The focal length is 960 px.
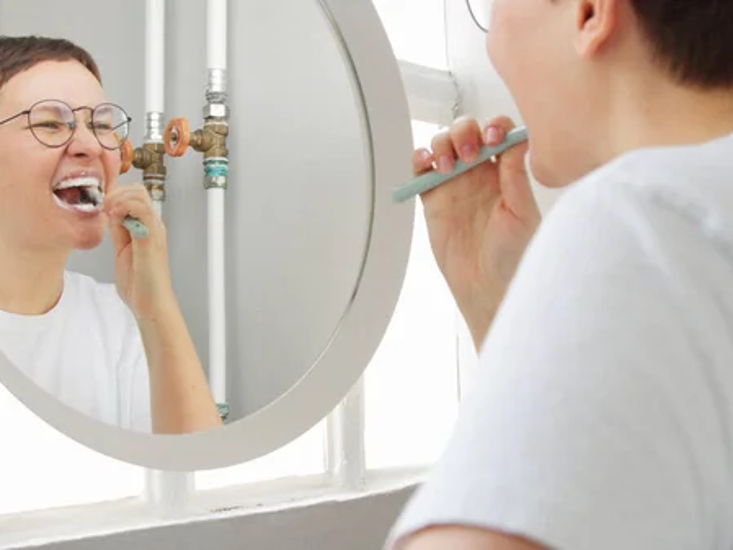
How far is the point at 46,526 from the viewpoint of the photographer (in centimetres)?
87

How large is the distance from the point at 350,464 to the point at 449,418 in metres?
0.26

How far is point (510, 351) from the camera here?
11.8 inches

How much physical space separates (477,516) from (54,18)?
1.94ft

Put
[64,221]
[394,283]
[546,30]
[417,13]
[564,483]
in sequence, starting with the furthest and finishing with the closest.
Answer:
[417,13] → [394,283] → [64,221] → [546,30] → [564,483]

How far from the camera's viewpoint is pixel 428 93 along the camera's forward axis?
1.34 metres

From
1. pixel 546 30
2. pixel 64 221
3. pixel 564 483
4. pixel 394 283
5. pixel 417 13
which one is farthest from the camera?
pixel 417 13

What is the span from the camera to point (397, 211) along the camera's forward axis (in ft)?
3.10

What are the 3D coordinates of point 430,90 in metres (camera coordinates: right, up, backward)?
(0.09, 0.26, -1.34)

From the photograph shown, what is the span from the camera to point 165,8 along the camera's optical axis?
781 millimetres

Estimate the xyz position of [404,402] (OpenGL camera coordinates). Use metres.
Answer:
(0.05, -0.18, -1.36)

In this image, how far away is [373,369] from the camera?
132 centimetres

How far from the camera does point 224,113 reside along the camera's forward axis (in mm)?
828

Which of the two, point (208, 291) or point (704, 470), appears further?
point (208, 291)

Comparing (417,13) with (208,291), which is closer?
(208,291)

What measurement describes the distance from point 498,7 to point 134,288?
14.0 inches

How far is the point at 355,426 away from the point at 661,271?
3.23ft

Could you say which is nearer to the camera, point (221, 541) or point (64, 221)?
point (64, 221)

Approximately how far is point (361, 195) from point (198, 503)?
37cm

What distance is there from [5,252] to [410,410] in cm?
76

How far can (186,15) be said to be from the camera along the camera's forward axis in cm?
80

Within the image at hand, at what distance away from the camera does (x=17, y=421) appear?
845 millimetres

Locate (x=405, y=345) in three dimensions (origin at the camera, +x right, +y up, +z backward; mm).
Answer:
(56, -100, -1370)
